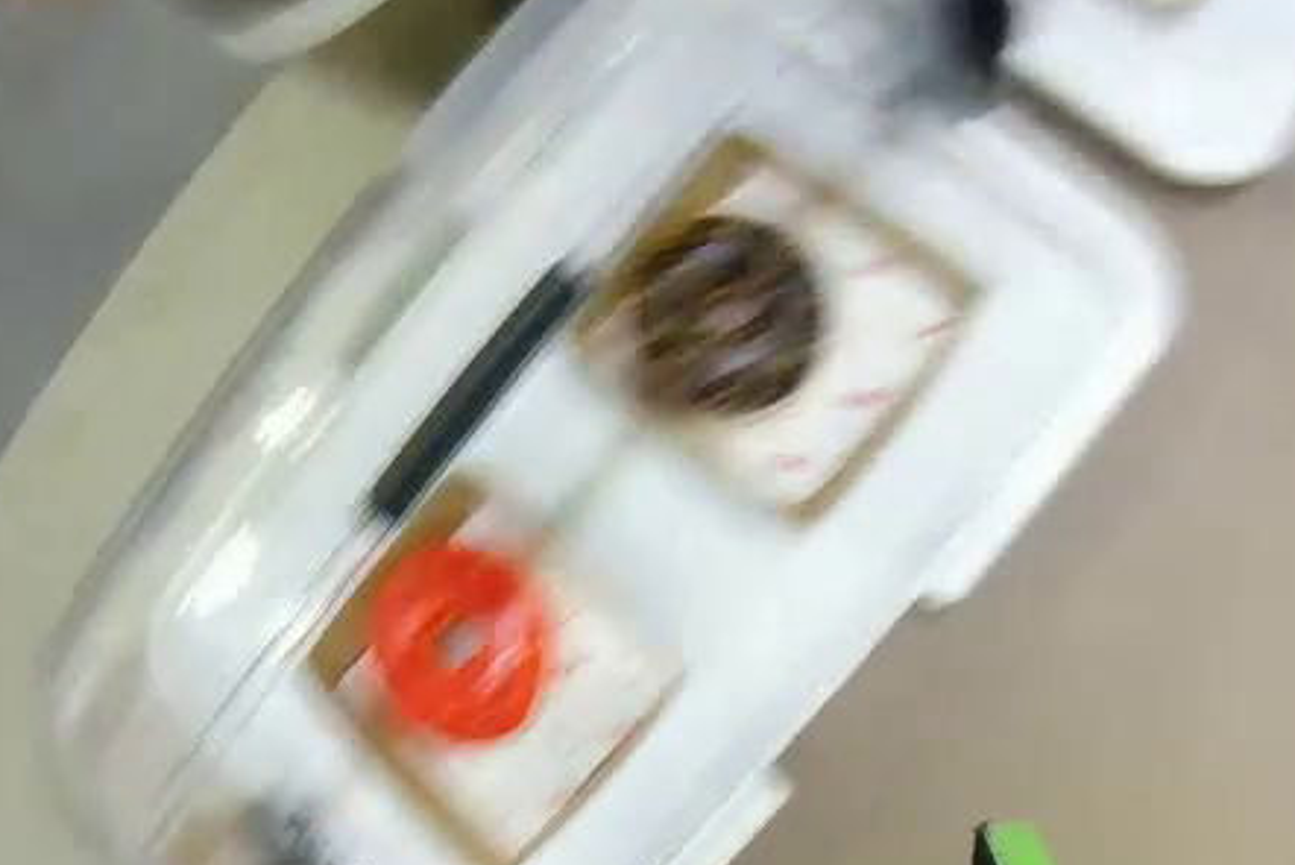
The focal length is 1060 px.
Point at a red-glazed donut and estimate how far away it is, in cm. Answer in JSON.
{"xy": [461, 617], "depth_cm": 47.5}
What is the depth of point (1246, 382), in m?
0.406
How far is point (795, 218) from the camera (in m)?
0.457
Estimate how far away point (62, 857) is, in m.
1.644
